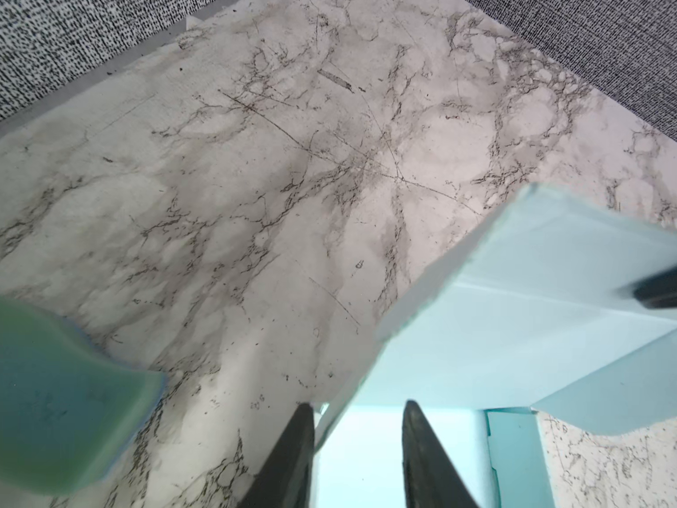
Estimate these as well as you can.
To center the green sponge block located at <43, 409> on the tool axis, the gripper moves 0.160 m left and 0.049 m down.
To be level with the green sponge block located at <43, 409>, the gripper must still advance 0.043 m.
